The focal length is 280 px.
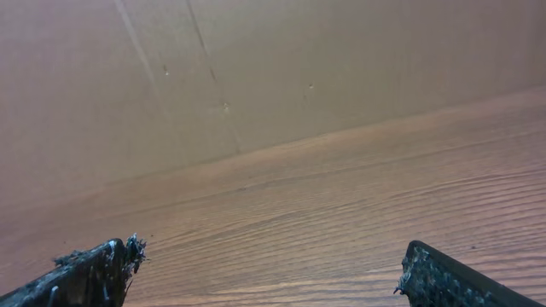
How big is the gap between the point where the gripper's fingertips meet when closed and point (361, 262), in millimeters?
241

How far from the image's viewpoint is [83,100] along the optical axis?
2.085ft

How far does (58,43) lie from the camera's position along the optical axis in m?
0.586

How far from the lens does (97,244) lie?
486mm

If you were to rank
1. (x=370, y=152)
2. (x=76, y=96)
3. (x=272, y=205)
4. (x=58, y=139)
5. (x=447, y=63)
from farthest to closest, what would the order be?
1. (x=58, y=139)
2. (x=76, y=96)
3. (x=447, y=63)
4. (x=370, y=152)
5. (x=272, y=205)

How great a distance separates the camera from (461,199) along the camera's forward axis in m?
0.333

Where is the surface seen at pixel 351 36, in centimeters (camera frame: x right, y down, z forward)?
(15.5, -22.3, 53.1)

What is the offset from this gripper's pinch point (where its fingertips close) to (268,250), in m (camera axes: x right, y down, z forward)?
(-0.003, 0.091, 0.259)

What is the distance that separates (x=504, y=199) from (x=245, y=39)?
485mm

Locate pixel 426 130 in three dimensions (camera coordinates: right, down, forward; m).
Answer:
(0.285, -0.040, 0.505)

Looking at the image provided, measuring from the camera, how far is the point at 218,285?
328mm

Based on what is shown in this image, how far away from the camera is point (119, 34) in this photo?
569mm

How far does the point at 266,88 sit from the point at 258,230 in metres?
0.315

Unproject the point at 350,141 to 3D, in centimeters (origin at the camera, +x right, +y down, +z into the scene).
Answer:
(15.9, -2.2, 55.3)

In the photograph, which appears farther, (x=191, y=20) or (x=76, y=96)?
(x=76, y=96)

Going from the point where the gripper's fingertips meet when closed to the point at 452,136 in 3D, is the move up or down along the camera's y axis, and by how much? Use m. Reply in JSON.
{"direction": "up", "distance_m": 0.062}

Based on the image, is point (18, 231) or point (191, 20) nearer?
point (191, 20)

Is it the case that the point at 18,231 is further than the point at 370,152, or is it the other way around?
the point at 18,231

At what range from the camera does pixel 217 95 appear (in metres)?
0.606

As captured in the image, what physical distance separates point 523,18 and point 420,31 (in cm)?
17.4

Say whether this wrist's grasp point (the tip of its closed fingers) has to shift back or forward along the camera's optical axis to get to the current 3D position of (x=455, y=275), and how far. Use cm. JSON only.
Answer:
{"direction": "back", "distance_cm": 2.5}

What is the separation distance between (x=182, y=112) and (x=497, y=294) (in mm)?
631

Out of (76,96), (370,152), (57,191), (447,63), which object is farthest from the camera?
(57,191)

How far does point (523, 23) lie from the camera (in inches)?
19.59

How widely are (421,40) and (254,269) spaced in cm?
50.4

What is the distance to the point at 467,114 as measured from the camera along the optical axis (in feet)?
1.665

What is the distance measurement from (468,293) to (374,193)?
1.123 ft
